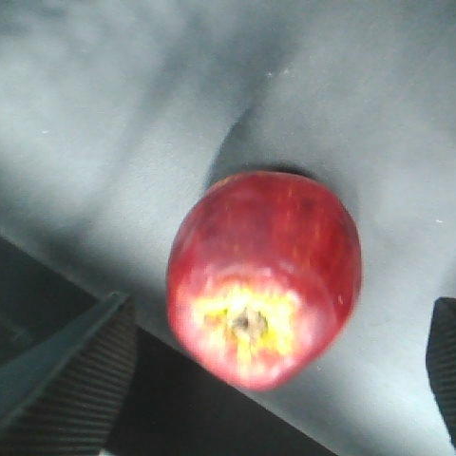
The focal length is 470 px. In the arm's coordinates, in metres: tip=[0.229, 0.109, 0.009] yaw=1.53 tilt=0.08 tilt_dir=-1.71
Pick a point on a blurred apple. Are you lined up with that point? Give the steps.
Blurred apple: pixel (265, 275)
Spot straight below the gripper: (297, 262)
Error right in the picture ≈ -0.011 m
Error up in the picture ≈ -0.003 m
Picture right, in the arm's axes = (cos(yaw), sin(yaw)) = (cos(1.53), sin(1.53)) = (0.041, 0.999)
Picture up, in the arm's axes = (-sin(yaw), cos(yaw)) = (-0.999, 0.041)
Move = error right * picture right + error up * picture up = -0.011 * (0.041, 0.999) + (-0.003) * (-0.999, 0.041) = (0.003, -0.011) m
Goal = tip + move = (0.229, 0.109) + (0.003, -0.011) = (0.232, 0.098) m
Length of the move = sqrt(0.003^2 + (-0.011)^2) = 0.011 m
Lined up (within 0.02 m)? 0.011 < 0.02, so yes
